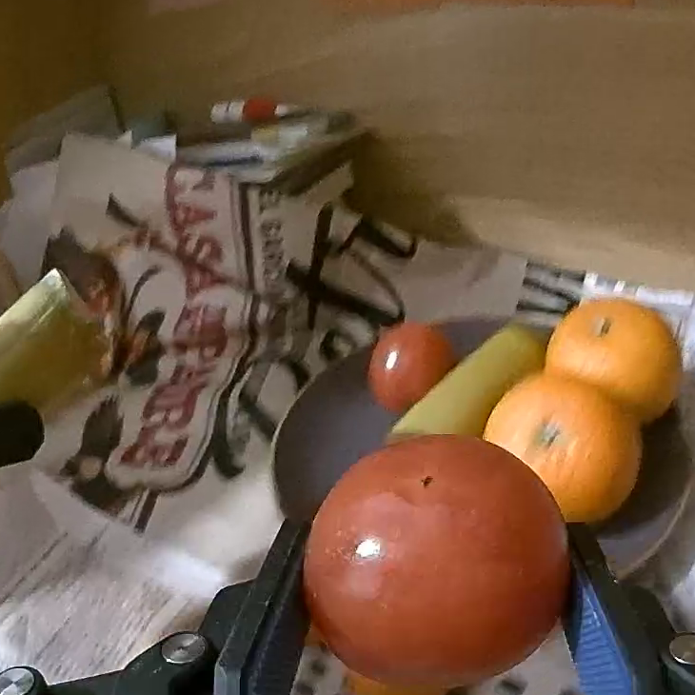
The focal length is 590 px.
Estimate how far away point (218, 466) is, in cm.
29.9
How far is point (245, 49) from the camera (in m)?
0.380
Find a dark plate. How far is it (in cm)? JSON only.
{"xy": [334, 422], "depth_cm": 29.8}
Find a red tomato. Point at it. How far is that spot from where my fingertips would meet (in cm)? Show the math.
Where the fingertips would meet: pixel (438, 556), depth ≈ 12.9 cm
Red tomato: pixel (435, 551), depth ≈ 9.1 cm
Forward = object depth - fingertip depth = 9.1 - 12.9 = -3.8 cm
Right of the fingertips ≈ -0.1 cm
Down from the fingertips ≈ -1.2 cm
Distance = sqrt(forward^2 + right^2 + down^2) = sqrt((-3.8)^2 + (-0.1)^2 + (-1.2)^2) = 4.0 cm
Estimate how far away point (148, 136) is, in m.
0.434
